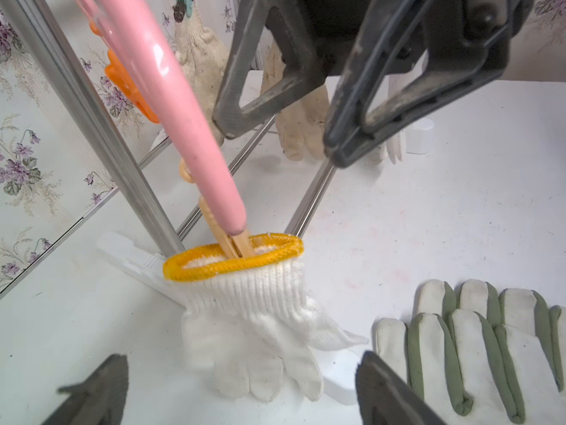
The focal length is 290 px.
Q: If this photo were flipped vertically, top to bottom, would the off-white canvas glove near x=496, y=359 be on the right or left side of the white knitted glove near x=203, y=53?
A: right
Q: Which half of the picture would contain the off-white canvas glove near x=496, y=359, left or right, after a flip that keeps the top and bottom edges where they are?
A: left
Q: If pixels are streamed from the bottom row upward, does the yellow cuff near x=286, y=246 arrive after the off-white canvas glove near x=496, y=359?
A: yes
Q: Would it be a mistake to say the off-white canvas glove near x=496, y=359 is farther from the camera than the yellow cuff near x=286, y=246?
A: no
